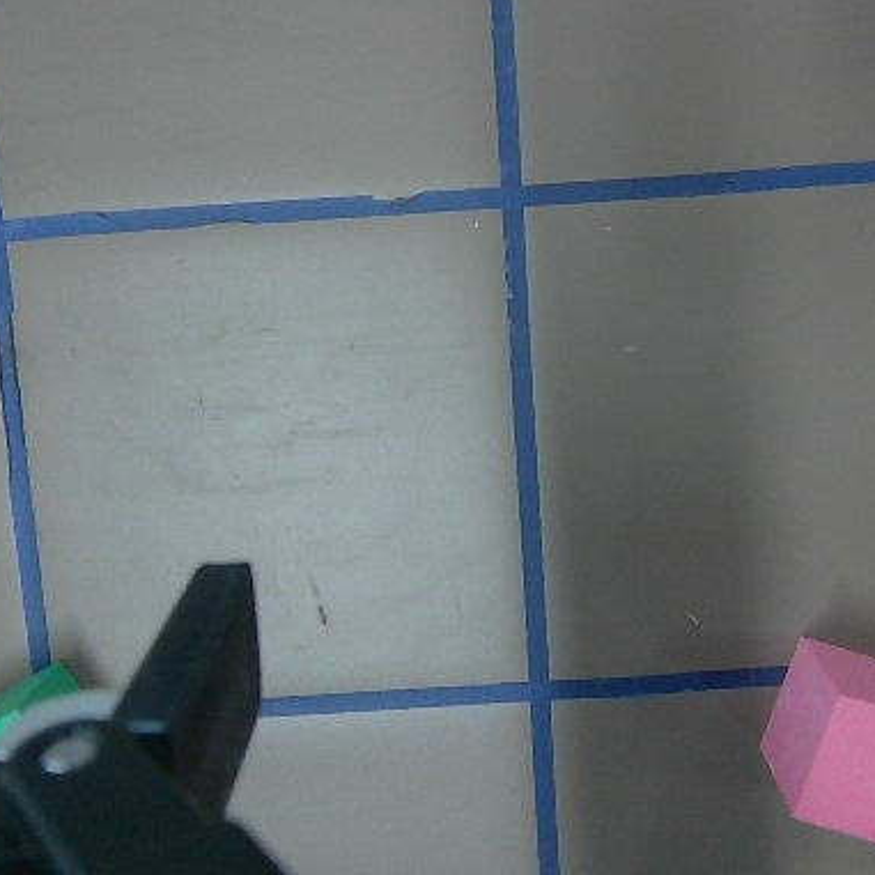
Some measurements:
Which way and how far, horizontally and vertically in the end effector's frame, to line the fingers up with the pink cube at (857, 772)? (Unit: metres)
Right by 0.134 m, then down by 0.210 m.
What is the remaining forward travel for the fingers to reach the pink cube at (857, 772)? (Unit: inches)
About 10.3 in.
